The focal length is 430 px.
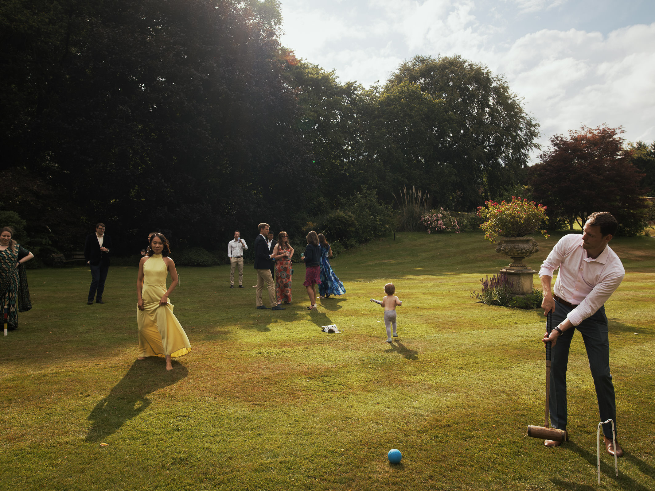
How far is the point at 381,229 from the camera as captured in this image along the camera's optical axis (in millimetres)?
34287

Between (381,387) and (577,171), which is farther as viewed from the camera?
(577,171)

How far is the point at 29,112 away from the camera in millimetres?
24375

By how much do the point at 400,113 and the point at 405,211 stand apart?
10.0 metres

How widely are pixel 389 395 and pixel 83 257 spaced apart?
23.8 meters

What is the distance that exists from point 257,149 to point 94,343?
21.1 metres

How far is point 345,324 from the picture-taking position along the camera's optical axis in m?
9.59

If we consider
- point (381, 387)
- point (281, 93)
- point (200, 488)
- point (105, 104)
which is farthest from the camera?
point (281, 93)

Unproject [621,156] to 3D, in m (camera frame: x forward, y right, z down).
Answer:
(30.06, 20.82, -6.31)

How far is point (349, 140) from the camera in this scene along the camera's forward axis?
133 feet

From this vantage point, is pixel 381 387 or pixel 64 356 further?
pixel 64 356

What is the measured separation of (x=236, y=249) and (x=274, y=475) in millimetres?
12856

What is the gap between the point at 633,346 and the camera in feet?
24.7

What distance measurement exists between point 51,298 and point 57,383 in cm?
872

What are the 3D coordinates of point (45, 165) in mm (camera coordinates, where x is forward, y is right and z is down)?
(25671, -16524, -4706)

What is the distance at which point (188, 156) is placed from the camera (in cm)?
2640

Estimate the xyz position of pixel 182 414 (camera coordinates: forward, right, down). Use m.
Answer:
(4.96, -1.65, 1.93)

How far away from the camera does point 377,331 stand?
875 centimetres

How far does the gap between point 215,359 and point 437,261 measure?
2170cm

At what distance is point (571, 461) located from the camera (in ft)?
12.8

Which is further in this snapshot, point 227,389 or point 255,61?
point 255,61

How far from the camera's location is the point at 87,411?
5023mm

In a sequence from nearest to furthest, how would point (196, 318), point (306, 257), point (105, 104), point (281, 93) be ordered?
point (196, 318) → point (306, 257) → point (105, 104) → point (281, 93)
